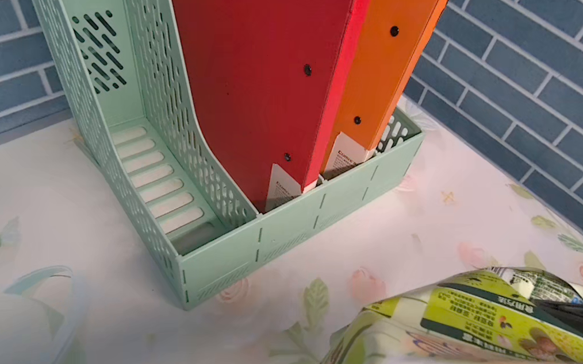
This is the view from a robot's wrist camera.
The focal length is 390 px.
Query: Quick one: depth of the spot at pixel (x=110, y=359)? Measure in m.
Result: It's about 0.349 m away.
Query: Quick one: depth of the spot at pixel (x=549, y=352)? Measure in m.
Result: It's about 0.143 m away.
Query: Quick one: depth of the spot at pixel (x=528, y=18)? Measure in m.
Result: It's about 0.547 m away.
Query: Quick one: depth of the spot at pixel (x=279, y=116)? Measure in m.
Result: It's about 0.364 m away.
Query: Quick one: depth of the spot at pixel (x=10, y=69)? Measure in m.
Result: It's about 0.483 m away.
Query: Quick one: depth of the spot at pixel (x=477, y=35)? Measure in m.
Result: It's about 0.608 m away.
